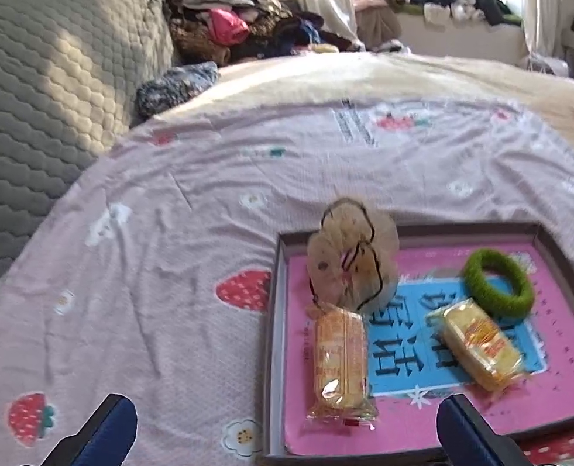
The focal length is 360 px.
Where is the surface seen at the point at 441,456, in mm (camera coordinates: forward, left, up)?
(195, -107, -148)

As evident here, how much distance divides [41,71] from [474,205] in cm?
89.6

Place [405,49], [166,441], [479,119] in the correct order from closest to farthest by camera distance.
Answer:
1. [166,441]
2. [479,119]
3. [405,49]

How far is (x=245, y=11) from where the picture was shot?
4.978 feet

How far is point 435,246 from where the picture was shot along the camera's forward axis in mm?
363

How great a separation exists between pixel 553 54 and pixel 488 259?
9.682ft

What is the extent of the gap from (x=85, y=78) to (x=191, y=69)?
51.5cm

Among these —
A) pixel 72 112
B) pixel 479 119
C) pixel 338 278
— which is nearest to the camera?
pixel 338 278

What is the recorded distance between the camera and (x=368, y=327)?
299 millimetres

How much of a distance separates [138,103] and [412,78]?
0.839 meters

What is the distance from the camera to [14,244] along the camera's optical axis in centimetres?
51.7

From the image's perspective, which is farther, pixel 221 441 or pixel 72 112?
pixel 72 112

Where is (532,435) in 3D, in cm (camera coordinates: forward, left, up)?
(18.3, -17.8, -13.5)

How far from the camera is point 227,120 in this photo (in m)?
0.732

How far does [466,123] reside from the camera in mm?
634

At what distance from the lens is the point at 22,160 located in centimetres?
56.8

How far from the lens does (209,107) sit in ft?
3.011

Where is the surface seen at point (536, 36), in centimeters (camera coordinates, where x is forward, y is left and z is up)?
(192.2, -181.0, 157.1)

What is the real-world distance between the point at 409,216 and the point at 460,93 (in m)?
0.672

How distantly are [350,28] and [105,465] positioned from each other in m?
2.441

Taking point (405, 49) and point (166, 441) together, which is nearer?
point (166, 441)

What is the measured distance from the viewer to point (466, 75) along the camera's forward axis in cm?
104.5

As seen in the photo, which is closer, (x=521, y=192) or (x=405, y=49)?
(x=521, y=192)
